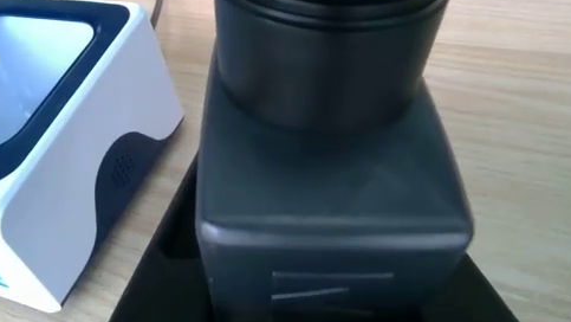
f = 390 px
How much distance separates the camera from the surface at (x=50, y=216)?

119 mm

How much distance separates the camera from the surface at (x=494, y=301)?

76 mm

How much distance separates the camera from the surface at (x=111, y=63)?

136 mm

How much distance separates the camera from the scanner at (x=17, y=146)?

113 mm

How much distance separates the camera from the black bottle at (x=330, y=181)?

58 mm

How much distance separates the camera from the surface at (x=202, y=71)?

240 mm

